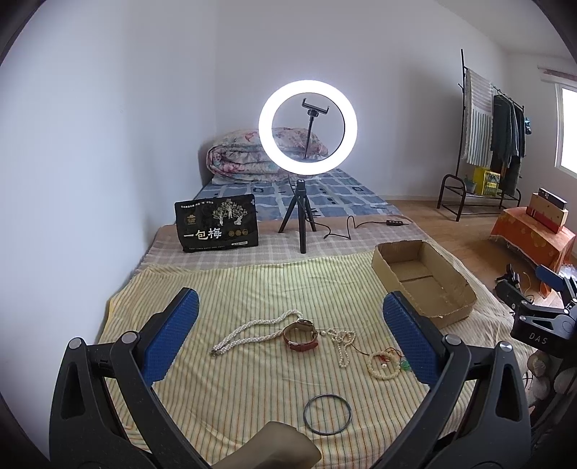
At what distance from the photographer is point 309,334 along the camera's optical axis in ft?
1.210

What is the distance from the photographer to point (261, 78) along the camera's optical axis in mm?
1466

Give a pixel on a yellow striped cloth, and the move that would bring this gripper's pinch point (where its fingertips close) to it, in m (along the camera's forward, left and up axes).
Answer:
(252, 288), offset (0.347, 0.083, -0.100)

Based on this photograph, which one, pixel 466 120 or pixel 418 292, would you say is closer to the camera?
pixel 418 292

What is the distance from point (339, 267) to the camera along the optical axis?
55.0 centimetres

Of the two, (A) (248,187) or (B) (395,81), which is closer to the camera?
(A) (248,187)

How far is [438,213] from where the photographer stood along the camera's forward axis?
1761mm

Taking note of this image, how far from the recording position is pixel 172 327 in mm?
78

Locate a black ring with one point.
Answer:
(327, 412)

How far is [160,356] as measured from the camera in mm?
65

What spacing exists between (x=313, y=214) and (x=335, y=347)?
61.1 cm

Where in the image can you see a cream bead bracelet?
[384,366]

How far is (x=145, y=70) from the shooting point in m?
0.464

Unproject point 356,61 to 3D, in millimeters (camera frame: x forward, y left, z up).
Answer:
(1437, -571, 1413)

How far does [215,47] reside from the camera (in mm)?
1277

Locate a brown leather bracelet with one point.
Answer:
(301, 335)

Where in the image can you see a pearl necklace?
[252,330]

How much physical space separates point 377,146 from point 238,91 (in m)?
1.281

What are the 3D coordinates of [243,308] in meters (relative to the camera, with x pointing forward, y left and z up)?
(0.424, 0.093, -0.163)

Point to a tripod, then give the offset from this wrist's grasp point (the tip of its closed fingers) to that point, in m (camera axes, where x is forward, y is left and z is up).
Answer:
[302,207], offset (0.497, -0.035, 0.092)

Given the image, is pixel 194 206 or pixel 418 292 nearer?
pixel 418 292

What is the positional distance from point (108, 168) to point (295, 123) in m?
1.529

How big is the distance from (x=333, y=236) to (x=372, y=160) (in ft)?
4.780
